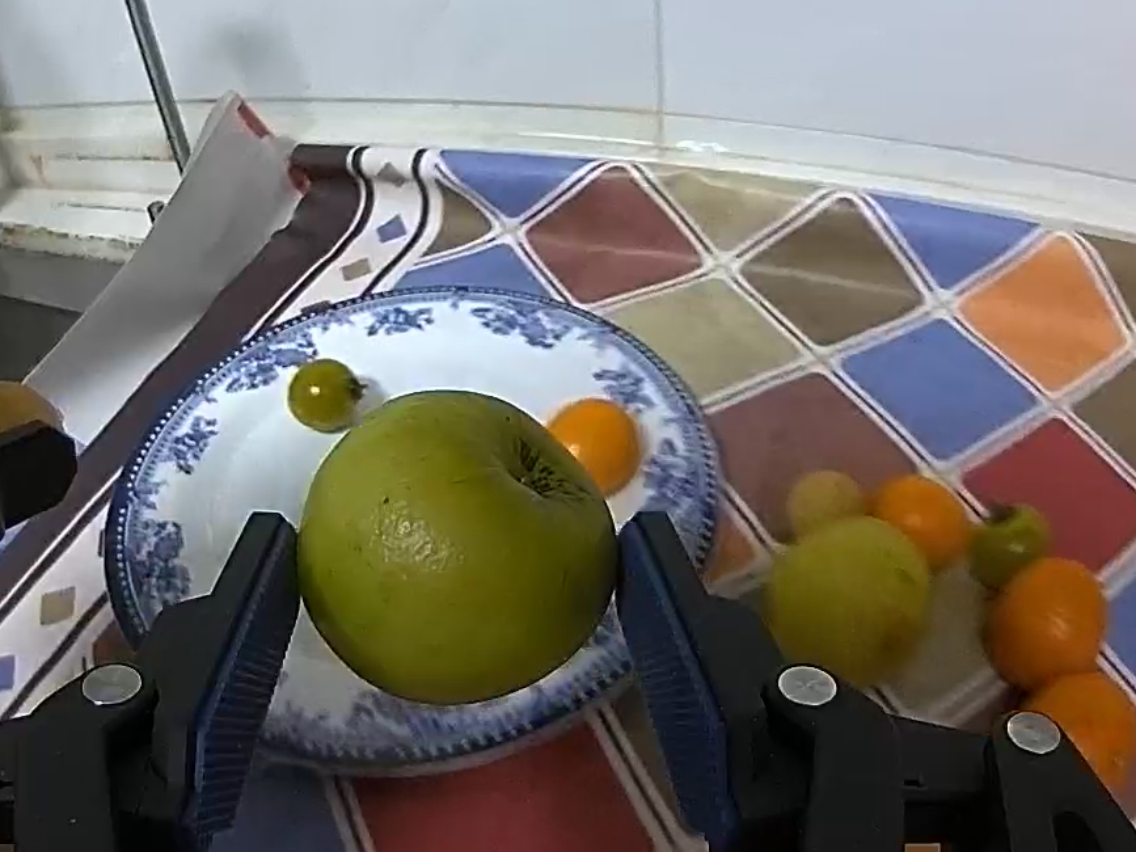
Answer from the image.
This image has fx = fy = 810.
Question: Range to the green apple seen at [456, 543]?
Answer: The scene depth at the green apple seen at [456, 543] is 0.105 m.

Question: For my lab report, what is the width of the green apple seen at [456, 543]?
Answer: From the image, the width of the green apple seen at [456, 543] is estimated at 0.046 m.

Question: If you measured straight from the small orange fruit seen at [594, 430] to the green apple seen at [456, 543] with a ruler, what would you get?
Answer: The direct distance between the small orange fruit seen at [594, 430] and the green apple seen at [456, 543] works out to 0.169 m.

